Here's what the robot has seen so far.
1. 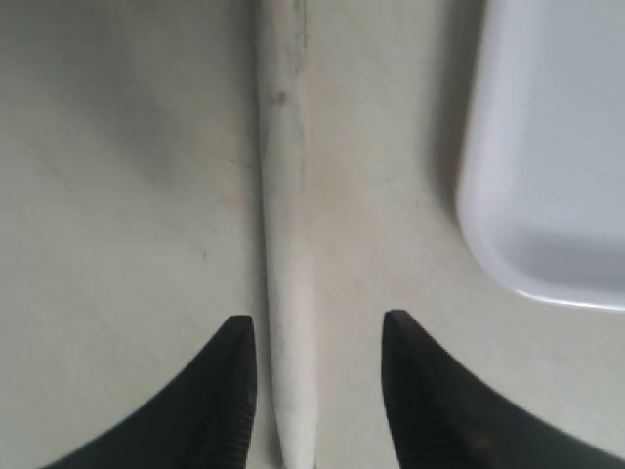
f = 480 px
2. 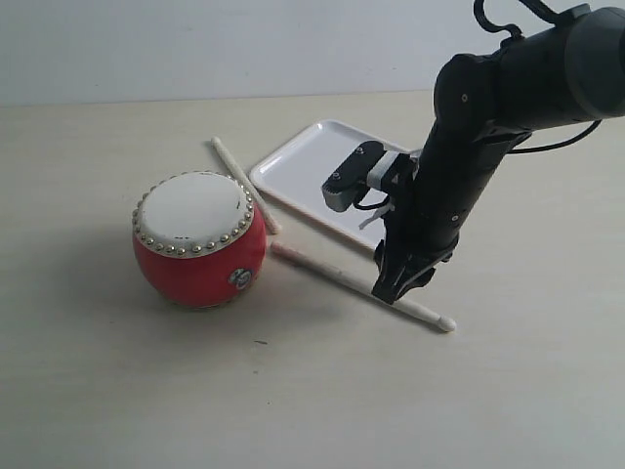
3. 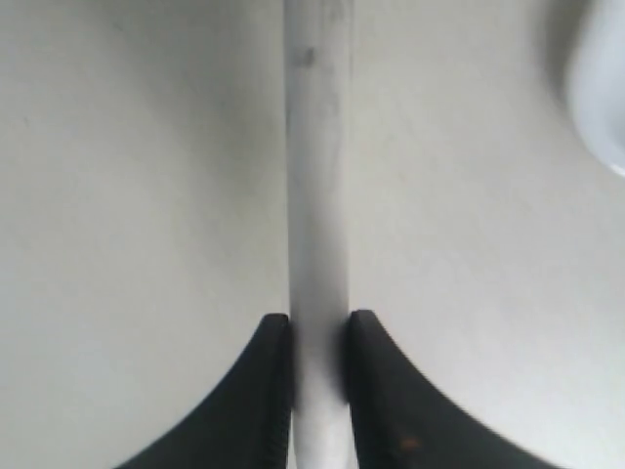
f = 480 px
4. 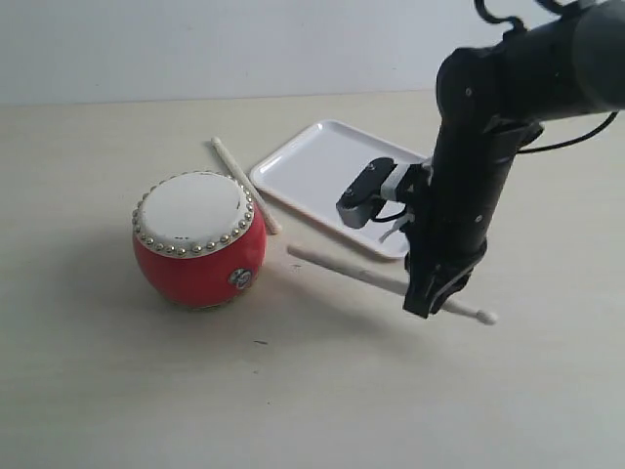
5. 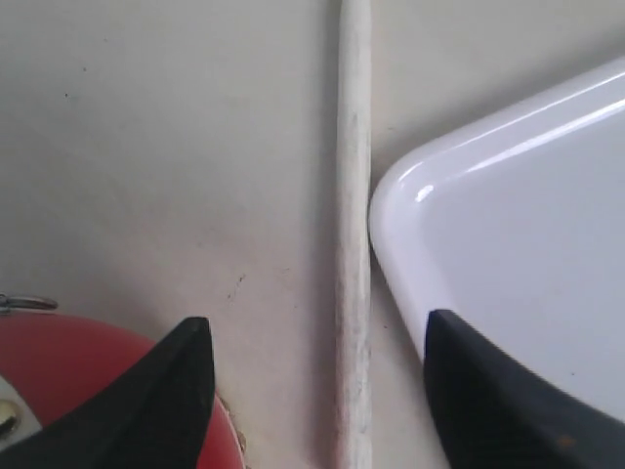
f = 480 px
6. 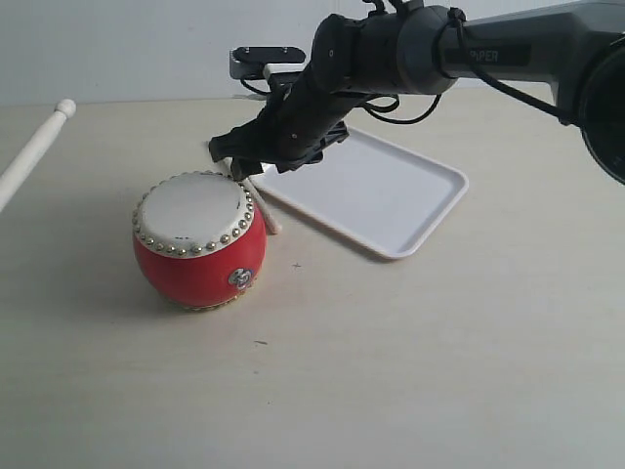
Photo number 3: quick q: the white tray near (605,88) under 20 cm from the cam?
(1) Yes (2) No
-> (1) Yes
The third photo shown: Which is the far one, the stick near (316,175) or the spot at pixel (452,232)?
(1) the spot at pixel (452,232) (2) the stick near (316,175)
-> (1) the spot at pixel (452,232)
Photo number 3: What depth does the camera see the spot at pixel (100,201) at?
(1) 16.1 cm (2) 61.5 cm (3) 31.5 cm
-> (1) 16.1 cm
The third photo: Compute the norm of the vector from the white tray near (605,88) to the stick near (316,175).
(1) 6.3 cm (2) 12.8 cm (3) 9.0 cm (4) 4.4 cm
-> (3) 9.0 cm
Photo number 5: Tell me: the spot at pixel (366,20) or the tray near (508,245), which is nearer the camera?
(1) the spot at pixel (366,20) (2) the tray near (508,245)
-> (2) the tray near (508,245)
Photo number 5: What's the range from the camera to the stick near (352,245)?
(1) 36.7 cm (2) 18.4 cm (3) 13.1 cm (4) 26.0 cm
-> (2) 18.4 cm
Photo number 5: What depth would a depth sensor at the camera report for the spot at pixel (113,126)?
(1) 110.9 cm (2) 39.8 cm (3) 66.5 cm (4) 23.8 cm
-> (4) 23.8 cm
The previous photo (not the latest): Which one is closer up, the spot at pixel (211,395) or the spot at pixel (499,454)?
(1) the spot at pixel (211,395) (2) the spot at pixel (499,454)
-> (2) the spot at pixel (499,454)
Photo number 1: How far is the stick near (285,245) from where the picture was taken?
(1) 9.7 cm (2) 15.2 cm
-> (2) 15.2 cm
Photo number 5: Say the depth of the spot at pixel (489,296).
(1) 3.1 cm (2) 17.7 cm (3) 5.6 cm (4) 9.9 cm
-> (2) 17.7 cm
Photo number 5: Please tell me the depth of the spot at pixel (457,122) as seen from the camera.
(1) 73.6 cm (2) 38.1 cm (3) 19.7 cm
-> (3) 19.7 cm
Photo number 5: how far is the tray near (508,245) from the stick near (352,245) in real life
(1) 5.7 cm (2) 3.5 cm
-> (1) 5.7 cm
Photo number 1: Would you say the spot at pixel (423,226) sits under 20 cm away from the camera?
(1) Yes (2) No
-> (1) Yes
